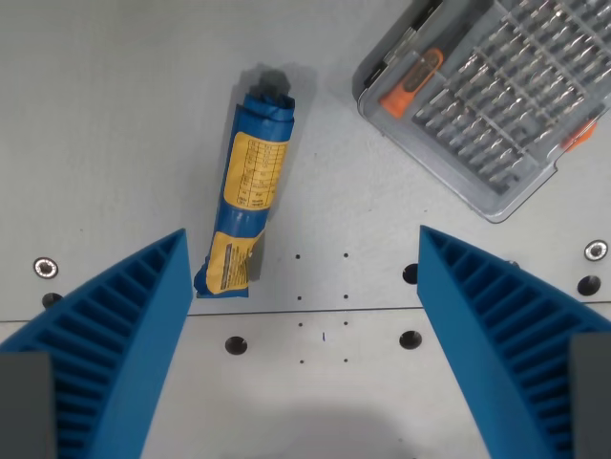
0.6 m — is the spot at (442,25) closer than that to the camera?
Yes.
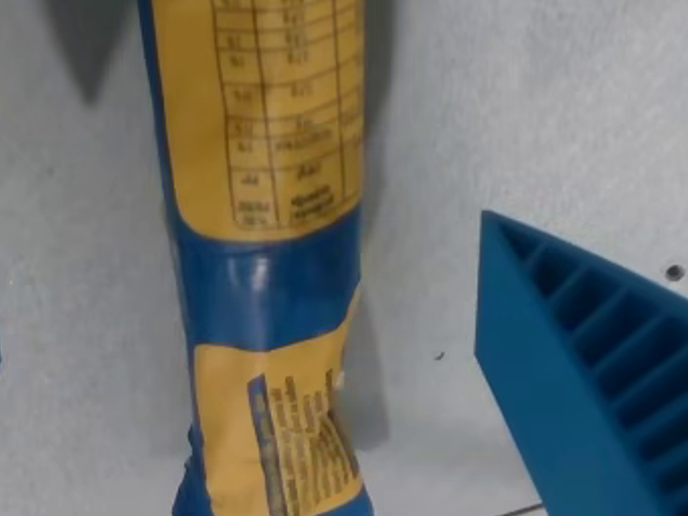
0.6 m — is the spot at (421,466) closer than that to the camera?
Yes.
